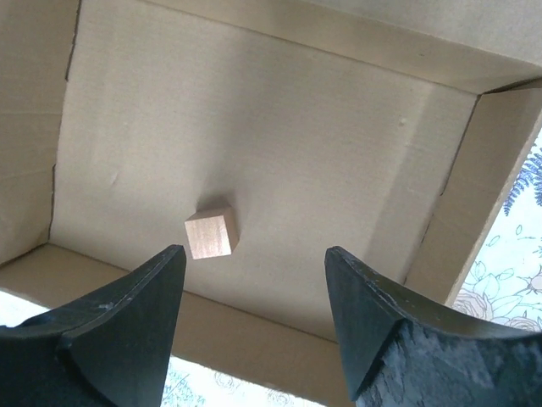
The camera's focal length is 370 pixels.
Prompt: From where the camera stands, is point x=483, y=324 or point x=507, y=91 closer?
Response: Point x=483, y=324

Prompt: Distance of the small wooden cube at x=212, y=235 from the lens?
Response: Roughly 8.7 inches

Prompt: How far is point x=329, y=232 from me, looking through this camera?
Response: Roughly 9.4 inches

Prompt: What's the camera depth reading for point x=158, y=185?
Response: Roughly 9.6 inches

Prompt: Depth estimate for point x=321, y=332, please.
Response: Roughly 10.1 inches

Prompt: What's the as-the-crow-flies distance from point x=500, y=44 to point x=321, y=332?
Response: Roughly 7.7 inches

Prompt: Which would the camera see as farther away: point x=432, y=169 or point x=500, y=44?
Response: Point x=432, y=169

